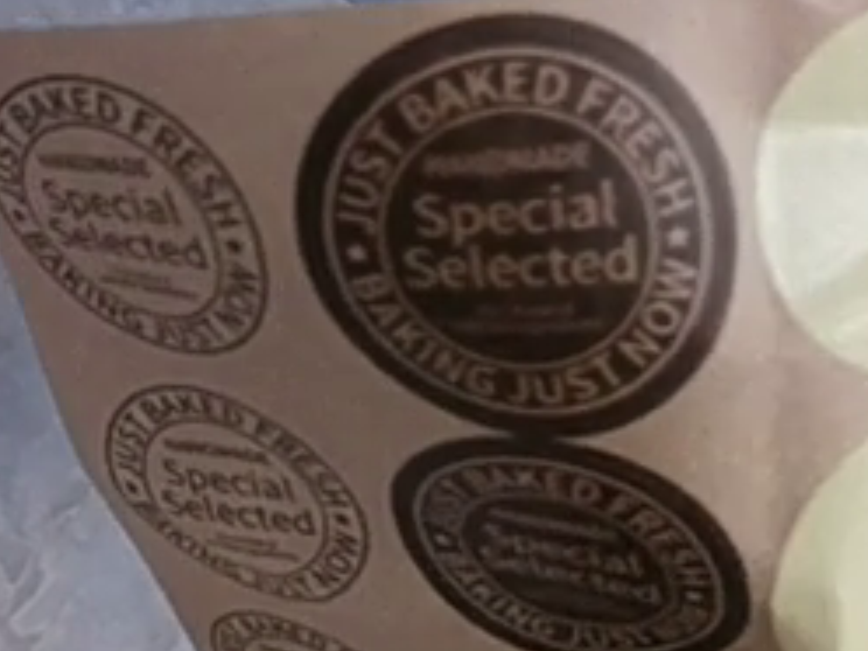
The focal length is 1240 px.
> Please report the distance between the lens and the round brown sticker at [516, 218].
7.5 cm
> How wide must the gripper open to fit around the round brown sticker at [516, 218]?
2.7 cm
